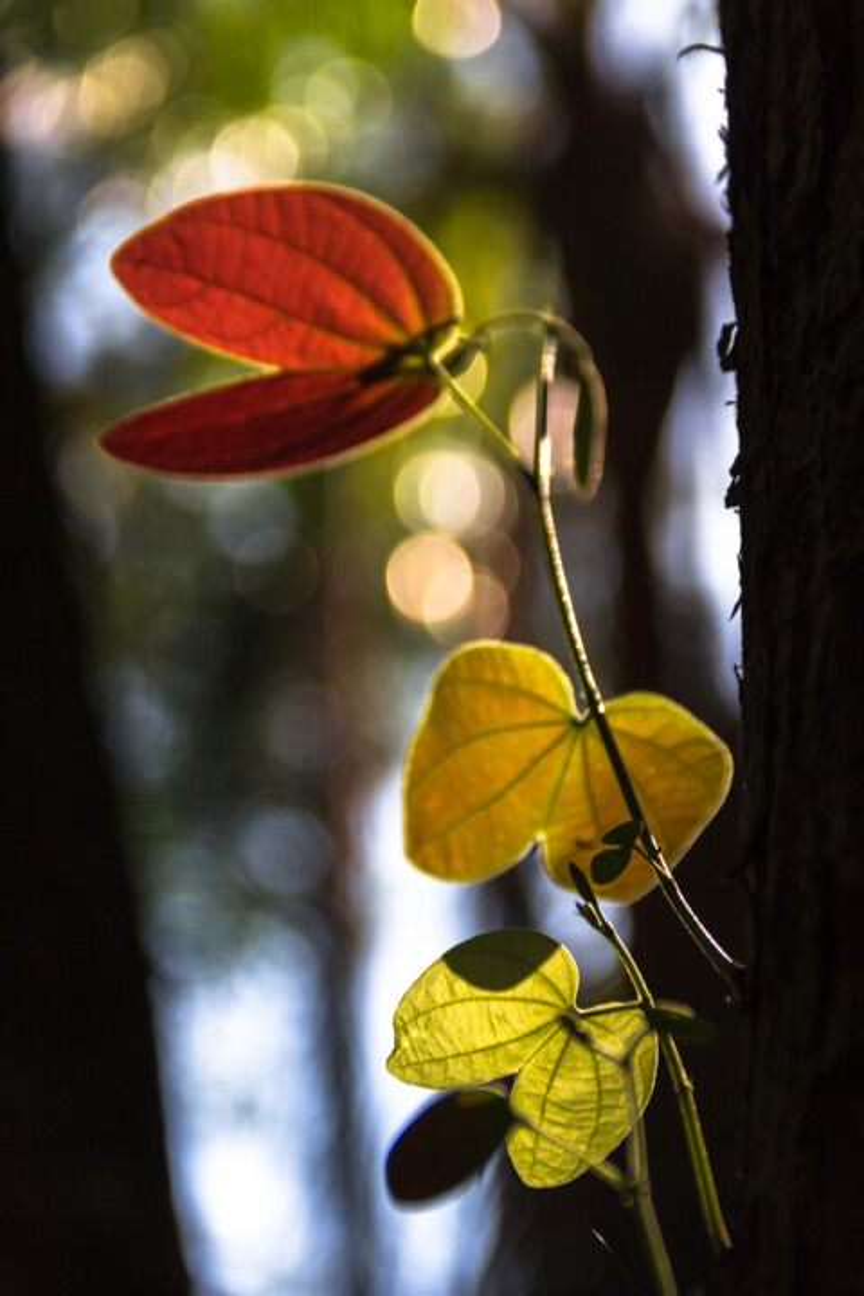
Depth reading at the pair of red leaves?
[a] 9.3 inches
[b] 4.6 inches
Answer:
[a]
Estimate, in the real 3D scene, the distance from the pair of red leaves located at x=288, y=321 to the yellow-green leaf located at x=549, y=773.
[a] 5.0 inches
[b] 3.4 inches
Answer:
[b]
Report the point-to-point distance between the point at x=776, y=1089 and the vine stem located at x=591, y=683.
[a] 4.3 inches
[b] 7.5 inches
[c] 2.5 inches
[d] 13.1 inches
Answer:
[c]
